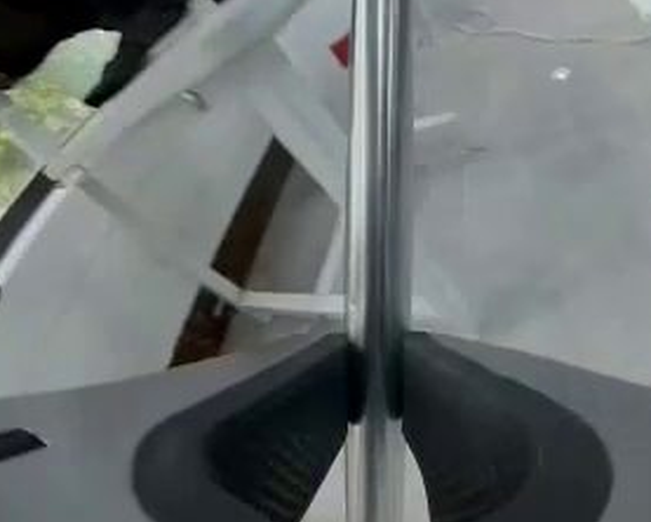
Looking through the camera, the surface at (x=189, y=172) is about 67.4 centimetres away.
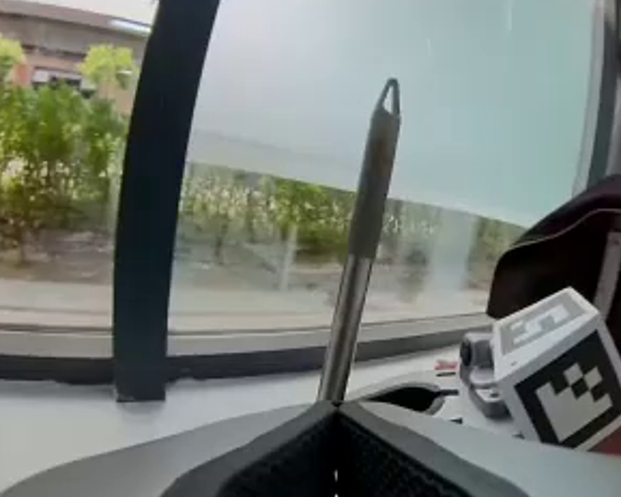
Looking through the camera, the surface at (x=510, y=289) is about 40.6 centimetres away.
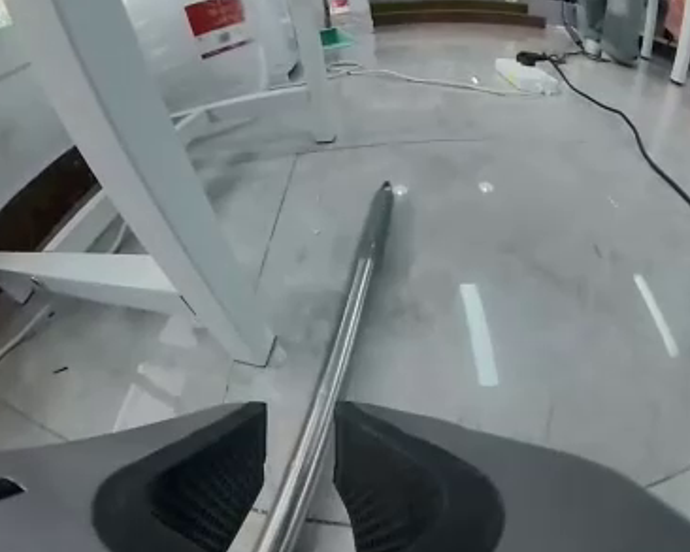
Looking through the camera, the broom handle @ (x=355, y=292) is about 19.8 centimetres away.
